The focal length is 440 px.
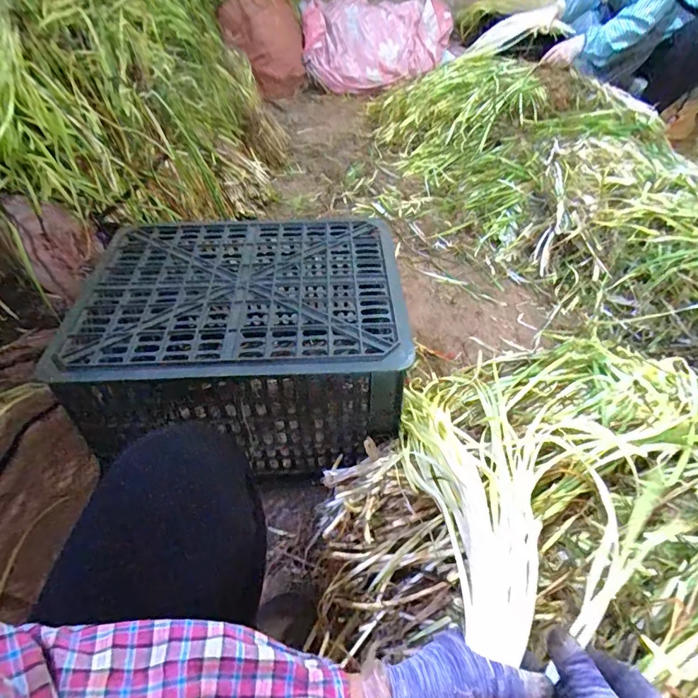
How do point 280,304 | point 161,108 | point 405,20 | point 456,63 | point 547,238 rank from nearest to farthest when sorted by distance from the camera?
point 280,304, point 161,108, point 547,238, point 456,63, point 405,20

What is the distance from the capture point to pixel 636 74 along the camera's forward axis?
1683 mm

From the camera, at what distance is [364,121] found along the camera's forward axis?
1.874 metres

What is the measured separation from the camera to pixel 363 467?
622 mm

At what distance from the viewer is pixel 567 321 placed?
106.0cm

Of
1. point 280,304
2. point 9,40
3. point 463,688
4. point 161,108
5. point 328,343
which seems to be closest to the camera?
point 463,688

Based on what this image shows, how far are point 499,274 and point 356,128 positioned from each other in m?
1.002

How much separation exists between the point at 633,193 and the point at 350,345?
1.016m

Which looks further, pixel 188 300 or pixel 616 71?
pixel 616 71

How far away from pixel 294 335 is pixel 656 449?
0.513 metres

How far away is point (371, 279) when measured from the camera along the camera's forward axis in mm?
696

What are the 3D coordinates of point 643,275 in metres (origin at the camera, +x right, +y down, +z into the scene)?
(0.686, -0.170, 1.033)

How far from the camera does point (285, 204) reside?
4.699 feet

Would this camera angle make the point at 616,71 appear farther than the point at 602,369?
Yes

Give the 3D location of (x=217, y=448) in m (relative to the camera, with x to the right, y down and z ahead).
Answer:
(-0.208, 0.158, 0.699)

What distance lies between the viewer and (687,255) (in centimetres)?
95.6

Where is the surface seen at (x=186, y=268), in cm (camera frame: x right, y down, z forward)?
(-25.9, -12.8, 70.6)

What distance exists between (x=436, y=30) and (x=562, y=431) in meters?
2.387

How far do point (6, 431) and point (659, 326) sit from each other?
4.485ft

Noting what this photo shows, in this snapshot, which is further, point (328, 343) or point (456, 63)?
point (456, 63)

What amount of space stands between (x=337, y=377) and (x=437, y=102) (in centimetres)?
145.3

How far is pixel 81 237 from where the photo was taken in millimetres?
821

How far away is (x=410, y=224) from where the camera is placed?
1374 mm
